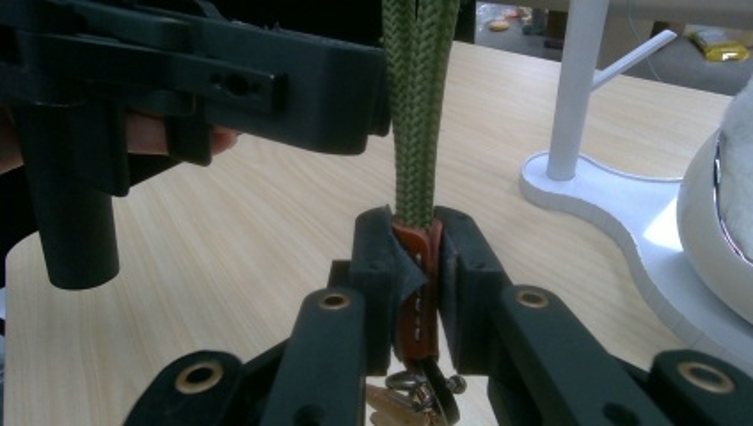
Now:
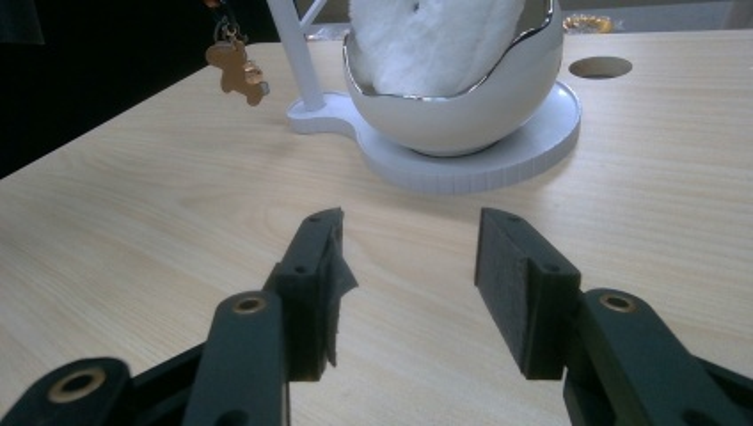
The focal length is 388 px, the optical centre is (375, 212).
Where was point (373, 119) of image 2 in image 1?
[734, 288]
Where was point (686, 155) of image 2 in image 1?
out of view
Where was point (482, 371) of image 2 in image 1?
out of view
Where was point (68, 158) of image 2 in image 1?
[261, 147]
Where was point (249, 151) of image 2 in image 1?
[466, 209]
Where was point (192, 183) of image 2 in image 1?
hidden
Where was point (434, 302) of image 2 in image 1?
out of view
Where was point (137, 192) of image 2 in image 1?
[335, 224]
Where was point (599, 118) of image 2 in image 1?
out of view
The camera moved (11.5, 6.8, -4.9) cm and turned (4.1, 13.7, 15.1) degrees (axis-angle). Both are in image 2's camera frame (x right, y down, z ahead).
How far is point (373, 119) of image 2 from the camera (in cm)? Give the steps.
In image 1: (734, 288)
Lens distortion: small
Corrected for the turn = (734, 288) rotated by (-4.1, -13.7, -15.1) degrees = (602, 231)
Disparity in x = 602 - 373 = 229 px
Pixels from centre = 602 - 375 = 227 px
Depth = (focal length * move right - pixels from centre * move ahead) / disparity = (388 * 11.5 - 227 * (-4.9)) / 229 = (4462 - (-1112.3)) / 229 = 5574.3 / 229 = 24.3 cm
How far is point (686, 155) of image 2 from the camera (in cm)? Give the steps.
In image 1: out of view, so can't triangulate
Depth ~ 23.1 cm
